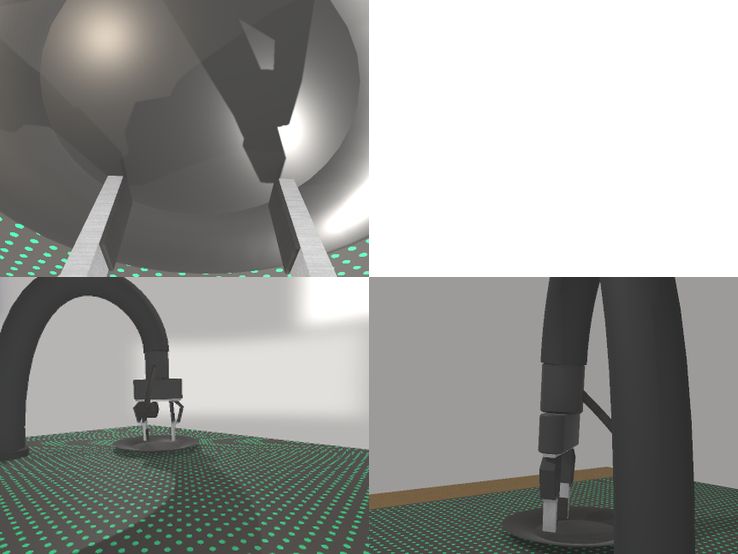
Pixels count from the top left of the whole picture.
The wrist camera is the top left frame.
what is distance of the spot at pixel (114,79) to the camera 10.6 centimeters
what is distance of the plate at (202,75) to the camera 10.1 centimeters
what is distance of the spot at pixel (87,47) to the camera 9.8 centimeters
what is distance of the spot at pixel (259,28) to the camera 8.8 centimeters
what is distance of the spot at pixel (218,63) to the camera 9.8 centimeters
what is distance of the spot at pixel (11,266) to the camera 23.5 centimeters
